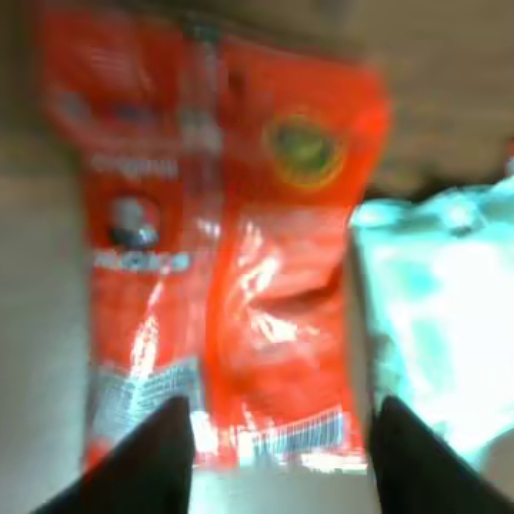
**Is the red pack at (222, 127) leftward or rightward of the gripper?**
Left

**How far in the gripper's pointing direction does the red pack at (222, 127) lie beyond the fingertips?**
91 millimetres

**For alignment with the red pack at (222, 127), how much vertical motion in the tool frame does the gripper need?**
Up by 43 millimetres

